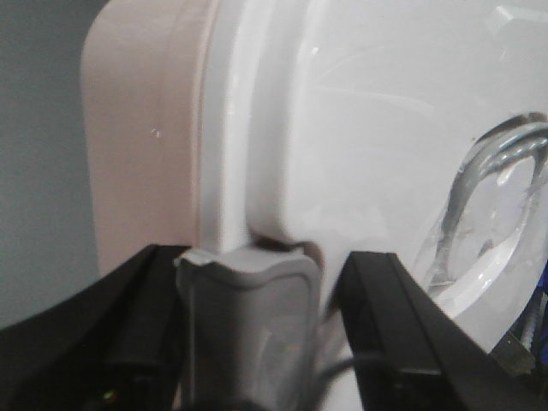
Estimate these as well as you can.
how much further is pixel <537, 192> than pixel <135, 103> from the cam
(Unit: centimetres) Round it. 10 centimetres
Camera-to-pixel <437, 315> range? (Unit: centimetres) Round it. 8 centimetres
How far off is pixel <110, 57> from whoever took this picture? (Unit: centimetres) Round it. 10 centimetres
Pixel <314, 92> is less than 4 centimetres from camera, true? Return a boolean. False
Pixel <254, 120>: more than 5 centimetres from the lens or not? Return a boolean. True
